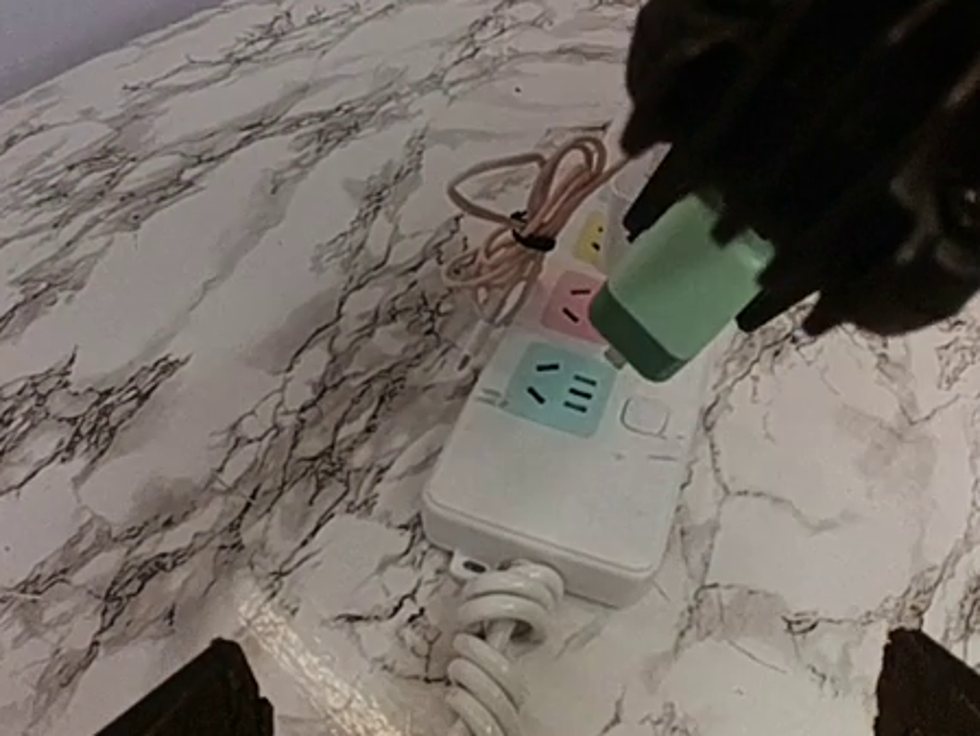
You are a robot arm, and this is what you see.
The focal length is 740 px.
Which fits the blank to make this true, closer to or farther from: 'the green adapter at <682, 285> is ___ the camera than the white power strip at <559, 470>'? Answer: closer to
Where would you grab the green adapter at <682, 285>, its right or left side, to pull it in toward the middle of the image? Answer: left
